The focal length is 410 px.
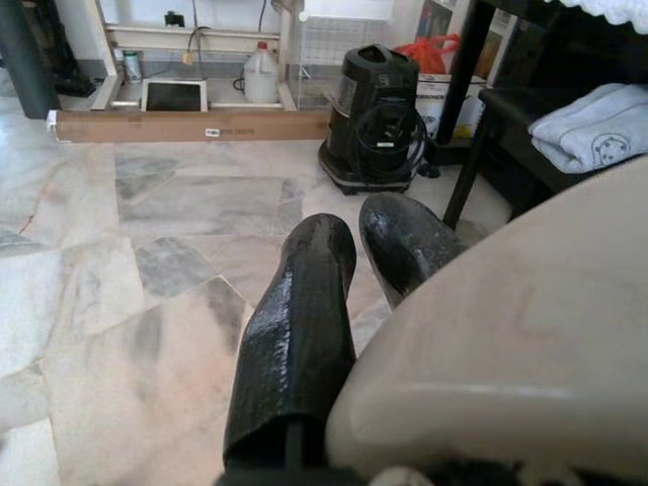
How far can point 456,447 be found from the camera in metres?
0.065

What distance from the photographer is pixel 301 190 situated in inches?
49.66

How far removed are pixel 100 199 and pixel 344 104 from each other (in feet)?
2.433

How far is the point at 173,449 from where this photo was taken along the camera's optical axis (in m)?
0.696

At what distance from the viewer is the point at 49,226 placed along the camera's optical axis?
1041 millimetres

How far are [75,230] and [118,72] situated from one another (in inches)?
33.12

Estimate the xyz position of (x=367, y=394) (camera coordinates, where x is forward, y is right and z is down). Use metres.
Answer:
(0.073, 0.008, 0.028)

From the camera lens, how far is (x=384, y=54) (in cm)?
118.5

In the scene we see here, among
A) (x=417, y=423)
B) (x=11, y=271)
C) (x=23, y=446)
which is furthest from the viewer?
(x=11, y=271)

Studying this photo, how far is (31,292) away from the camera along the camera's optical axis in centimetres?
89.6

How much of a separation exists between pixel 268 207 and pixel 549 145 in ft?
2.382

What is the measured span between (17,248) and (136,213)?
0.907 feet

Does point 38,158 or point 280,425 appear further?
point 38,158

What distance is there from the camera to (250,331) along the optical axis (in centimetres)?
9.8

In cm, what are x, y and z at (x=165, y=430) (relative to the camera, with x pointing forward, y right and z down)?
(71.5, -28.0, 34.2)

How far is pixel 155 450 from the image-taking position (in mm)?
692

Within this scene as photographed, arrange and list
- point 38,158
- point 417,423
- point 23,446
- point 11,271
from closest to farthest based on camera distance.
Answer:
point 417,423, point 23,446, point 11,271, point 38,158

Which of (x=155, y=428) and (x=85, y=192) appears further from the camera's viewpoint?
(x=85, y=192)

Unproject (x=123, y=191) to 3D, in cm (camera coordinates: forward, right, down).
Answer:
(117.1, -57.9, -12.8)

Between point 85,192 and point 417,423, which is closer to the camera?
point 417,423

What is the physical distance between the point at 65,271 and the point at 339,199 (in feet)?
2.428

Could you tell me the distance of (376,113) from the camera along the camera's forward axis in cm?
110.6

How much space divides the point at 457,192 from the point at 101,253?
36.07 inches
